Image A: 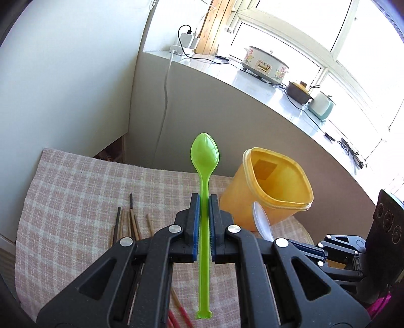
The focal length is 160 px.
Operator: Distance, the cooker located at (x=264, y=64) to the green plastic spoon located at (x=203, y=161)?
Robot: About 73.6 centimeters.
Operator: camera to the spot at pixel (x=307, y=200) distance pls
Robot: About 22.2 centimeters.
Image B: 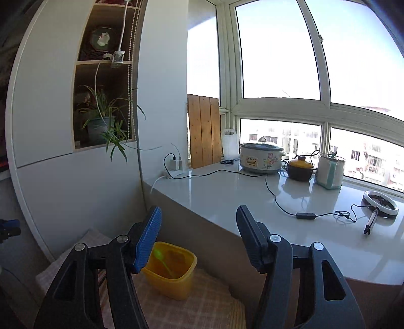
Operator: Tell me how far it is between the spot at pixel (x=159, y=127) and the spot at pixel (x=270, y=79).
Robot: About 79.4 centimeters.
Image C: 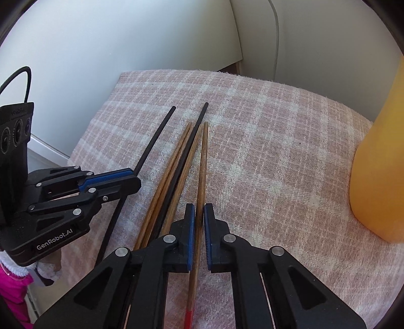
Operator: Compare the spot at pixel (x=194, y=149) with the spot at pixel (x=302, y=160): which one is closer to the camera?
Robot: The spot at pixel (x=302, y=160).
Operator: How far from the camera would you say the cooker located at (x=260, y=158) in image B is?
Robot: About 75.5 centimeters.
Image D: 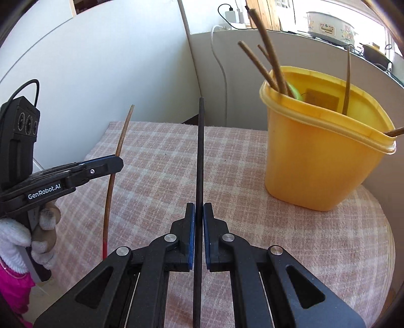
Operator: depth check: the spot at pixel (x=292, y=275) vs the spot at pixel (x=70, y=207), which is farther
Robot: The spot at pixel (x=70, y=207).
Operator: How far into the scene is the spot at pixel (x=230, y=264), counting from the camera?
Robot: About 6.4 centimeters.
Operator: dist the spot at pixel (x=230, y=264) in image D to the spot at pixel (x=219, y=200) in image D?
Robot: About 13.6 centimeters.
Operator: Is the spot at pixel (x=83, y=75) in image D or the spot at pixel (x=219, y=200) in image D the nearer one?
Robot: The spot at pixel (x=219, y=200) in image D.
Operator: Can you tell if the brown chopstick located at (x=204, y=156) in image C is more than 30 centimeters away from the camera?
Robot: No.
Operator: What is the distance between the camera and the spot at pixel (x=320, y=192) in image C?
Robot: About 10.6 centimeters.
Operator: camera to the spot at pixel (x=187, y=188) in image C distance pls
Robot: About 14.2 centimeters.
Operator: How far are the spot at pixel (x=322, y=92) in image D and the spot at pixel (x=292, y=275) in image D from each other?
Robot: About 19.6 centimeters.
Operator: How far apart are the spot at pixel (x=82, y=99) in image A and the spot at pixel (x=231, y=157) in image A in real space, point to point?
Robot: About 42.8 centimeters.
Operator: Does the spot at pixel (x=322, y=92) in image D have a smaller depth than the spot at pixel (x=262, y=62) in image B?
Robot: Yes.
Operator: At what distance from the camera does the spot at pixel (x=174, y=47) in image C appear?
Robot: About 29.4 centimeters.
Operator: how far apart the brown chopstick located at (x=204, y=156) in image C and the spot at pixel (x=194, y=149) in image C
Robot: About 1.5 centimeters.
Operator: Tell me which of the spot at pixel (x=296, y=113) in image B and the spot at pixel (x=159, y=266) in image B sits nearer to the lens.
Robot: The spot at pixel (x=159, y=266) in image B.
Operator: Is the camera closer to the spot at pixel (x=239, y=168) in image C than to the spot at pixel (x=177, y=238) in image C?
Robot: No.
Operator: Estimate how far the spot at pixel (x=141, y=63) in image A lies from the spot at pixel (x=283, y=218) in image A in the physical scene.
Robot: About 52.5 centimeters.
